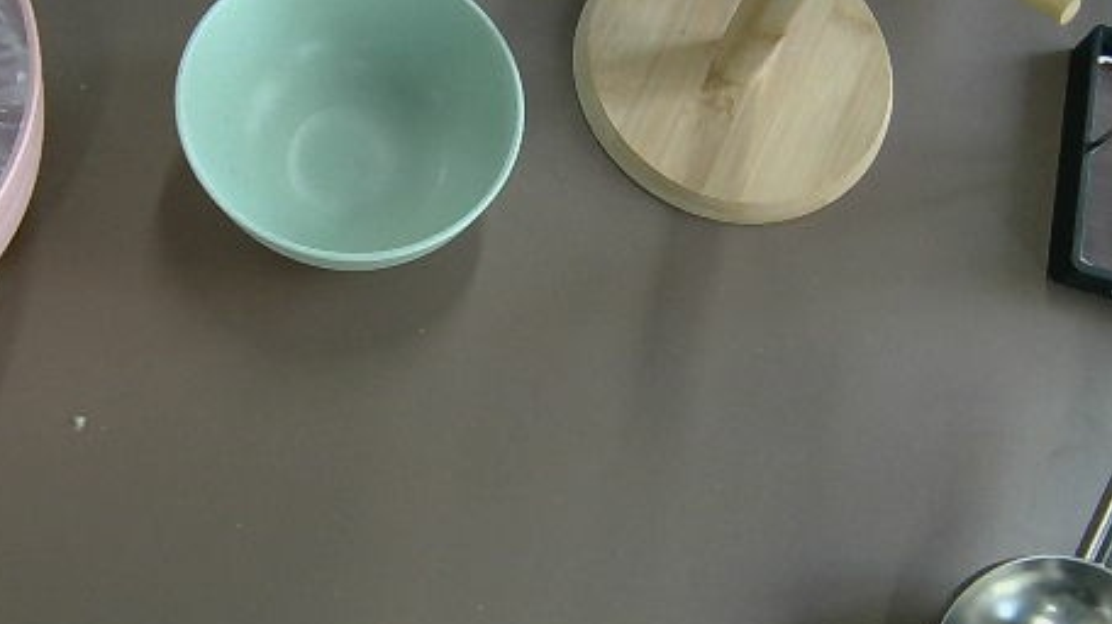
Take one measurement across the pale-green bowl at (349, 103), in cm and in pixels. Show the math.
True span ≈ 13.4 cm
Opposite edges: (193, 31), (502, 186)
Apparent span = sqrt((502 - 193)^2 + (186 - 31)^2) = 346 px
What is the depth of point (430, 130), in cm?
48.1
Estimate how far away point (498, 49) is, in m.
0.45
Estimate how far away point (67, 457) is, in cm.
44.0
